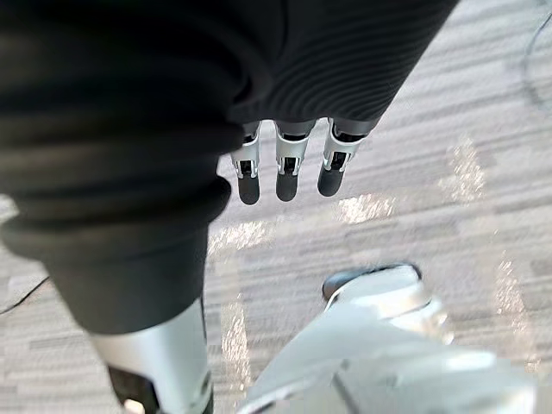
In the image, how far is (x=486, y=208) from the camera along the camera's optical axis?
510 mm

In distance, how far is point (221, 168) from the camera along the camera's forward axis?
0.664 m

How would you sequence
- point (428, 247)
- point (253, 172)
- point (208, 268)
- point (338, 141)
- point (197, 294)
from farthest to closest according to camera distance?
point (208, 268)
point (428, 247)
point (253, 172)
point (338, 141)
point (197, 294)

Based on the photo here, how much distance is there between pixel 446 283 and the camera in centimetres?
49.7

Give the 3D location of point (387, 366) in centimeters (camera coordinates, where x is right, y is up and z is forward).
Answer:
(8.6, -10.9, 19.1)

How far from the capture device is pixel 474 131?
0.544 metres

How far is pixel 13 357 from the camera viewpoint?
696 mm

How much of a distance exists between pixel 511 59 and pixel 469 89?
0.113 m

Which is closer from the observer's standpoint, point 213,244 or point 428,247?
point 428,247

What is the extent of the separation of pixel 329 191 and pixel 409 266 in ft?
1.382

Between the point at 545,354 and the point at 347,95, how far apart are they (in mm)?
643

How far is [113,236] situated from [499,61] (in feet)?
2.680

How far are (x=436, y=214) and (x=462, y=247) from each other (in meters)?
0.078

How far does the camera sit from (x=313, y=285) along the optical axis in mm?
546

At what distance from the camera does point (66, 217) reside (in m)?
0.048

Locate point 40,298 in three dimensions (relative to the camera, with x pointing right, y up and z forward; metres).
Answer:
(-0.637, -0.225, 0.716)

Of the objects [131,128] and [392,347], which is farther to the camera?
[392,347]

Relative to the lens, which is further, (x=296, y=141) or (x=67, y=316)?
(x=67, y=316)

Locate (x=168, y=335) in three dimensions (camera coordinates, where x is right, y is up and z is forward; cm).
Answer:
(-2.4, -2.7, 6.1)

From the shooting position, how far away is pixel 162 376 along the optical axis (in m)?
0.062

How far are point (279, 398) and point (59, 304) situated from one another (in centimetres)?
74.0

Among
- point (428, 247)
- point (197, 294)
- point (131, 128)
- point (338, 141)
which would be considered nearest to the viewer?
point (131, 128)

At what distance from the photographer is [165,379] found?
6.3 centimetres
